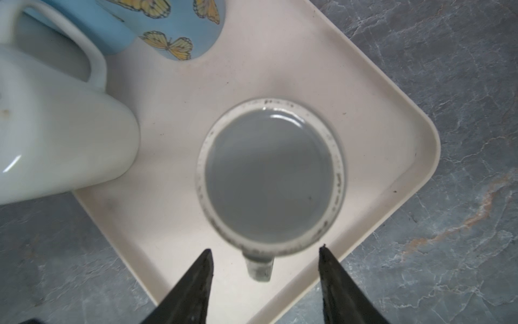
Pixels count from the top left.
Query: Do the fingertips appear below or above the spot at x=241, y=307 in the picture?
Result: above
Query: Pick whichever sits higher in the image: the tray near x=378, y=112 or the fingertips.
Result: the tray near x=378, y=112
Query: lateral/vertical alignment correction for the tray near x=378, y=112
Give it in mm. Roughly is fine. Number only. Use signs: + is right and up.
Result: (96, 51)
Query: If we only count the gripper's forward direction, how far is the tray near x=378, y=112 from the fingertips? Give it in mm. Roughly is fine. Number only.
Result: 92
